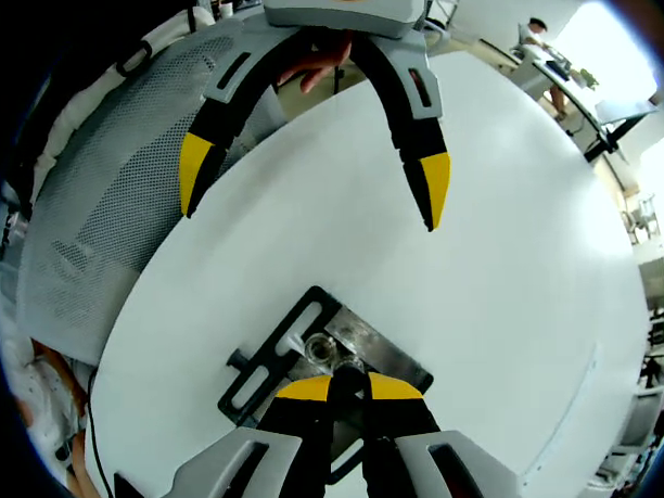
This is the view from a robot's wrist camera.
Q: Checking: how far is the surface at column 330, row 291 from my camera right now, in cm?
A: The camera sees the surface at column 330, row 291 at a depth of 19.6 cm.
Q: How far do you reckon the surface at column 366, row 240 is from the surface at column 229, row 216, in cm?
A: The vector from the surface at column 366, row 240 to the surface at column 229, row 216 has a length of 13.7 cm.
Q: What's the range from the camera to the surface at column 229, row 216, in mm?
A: Relative to the camera, the surface at column 229, row 216 sits at a depth of 215 mm.
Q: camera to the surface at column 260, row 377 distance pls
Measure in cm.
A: The range from the camera to the surface at column 260, row 377 is 17.0 cm.
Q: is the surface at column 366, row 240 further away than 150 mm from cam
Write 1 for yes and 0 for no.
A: 1
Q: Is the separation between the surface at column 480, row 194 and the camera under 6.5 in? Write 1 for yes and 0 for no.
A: 0
